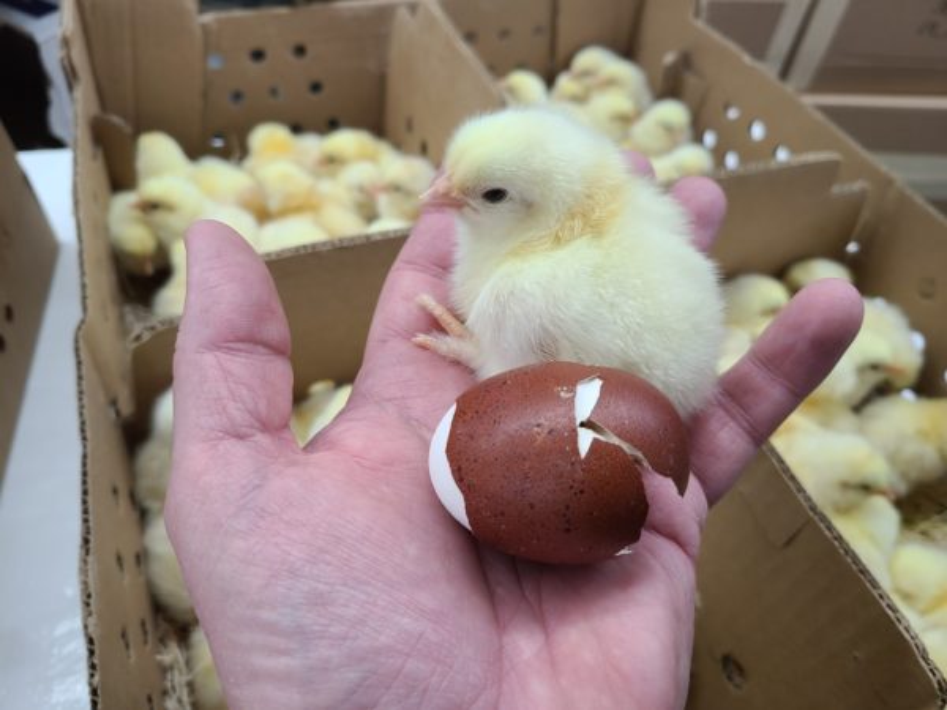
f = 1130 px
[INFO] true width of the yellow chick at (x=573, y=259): 5.5 cm.
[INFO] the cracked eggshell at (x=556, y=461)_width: 4.5 cm.
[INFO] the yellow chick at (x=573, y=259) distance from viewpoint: 23.5 cm.
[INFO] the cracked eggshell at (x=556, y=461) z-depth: 19.7 cm.
